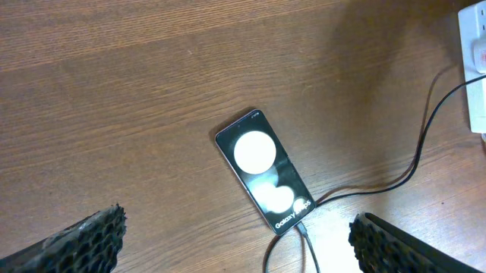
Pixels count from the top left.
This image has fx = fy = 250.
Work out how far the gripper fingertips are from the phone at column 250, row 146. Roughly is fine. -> 223 mm
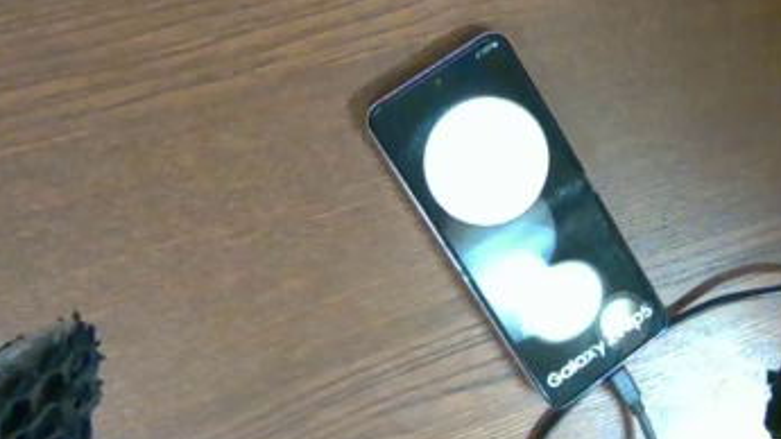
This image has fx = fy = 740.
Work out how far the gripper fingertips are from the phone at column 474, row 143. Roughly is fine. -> 223 mm
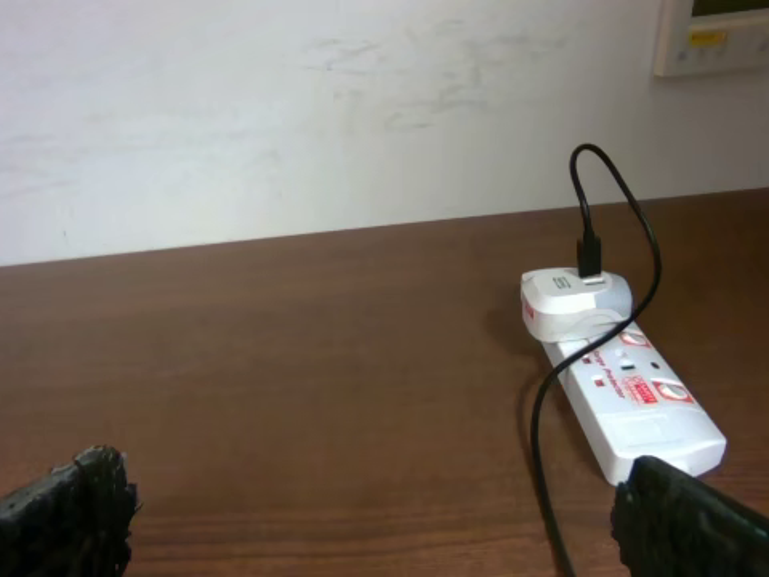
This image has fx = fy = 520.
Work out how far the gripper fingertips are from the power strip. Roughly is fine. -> 245 mm
